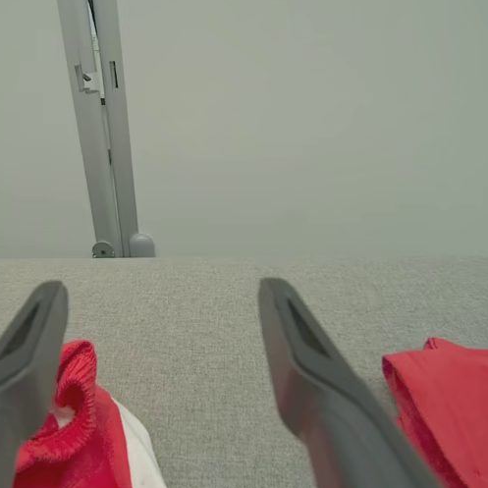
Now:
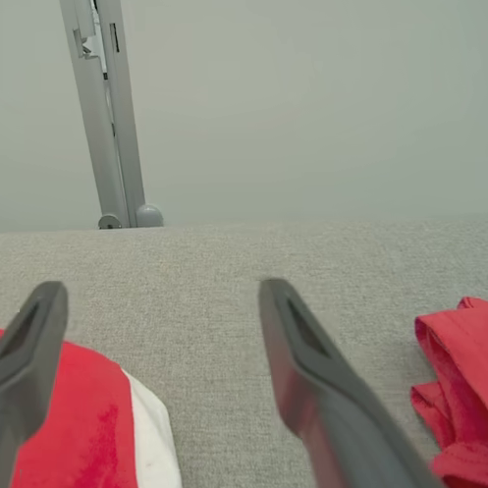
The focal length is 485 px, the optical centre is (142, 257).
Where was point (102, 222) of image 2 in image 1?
[96, 248]
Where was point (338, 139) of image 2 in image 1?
[324, 177]
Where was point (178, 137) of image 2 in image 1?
[171, 169]
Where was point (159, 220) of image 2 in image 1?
[151, 248]
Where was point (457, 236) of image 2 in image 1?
[429, 277]
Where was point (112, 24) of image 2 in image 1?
[112, 61]
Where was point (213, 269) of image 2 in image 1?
[199, 302]
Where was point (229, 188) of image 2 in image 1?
[219, 219]
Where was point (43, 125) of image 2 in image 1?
[42, 153]
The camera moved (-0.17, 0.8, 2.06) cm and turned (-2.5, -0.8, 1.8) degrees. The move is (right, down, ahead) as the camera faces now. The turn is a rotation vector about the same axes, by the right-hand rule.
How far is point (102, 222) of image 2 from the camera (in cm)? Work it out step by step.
Match in image 1: (96, 248)
Lens distortion: small
With the camera's turn undone = (96, 248) rotated by (2.5, 0.8, -1.8) degrees = (102, 228)
Parallax in y = 228 - 222 = 6 px, too small to triangulate
Depth ~ 75.7 cm
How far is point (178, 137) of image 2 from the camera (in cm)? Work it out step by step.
Match in image 1: (171, 169)
Lens distortion: small
With the camera's turn undone = (171, 169) rotated by (2.5, 0.8, -1.8) degrees = (175, 146)
Parallax in y = 146 - 137 = 9 px, too small to triangulate
Depth ~ 68.4 cm
